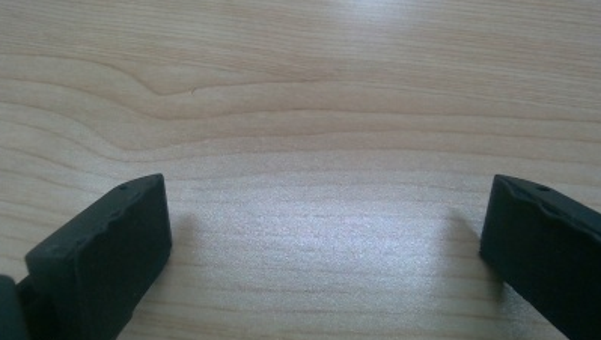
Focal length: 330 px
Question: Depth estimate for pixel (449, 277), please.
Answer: About 9.6 cm.

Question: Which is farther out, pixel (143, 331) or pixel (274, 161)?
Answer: Pixel (274, 161).

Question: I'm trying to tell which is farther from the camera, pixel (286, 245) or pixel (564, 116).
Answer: Pixel (564, 116).

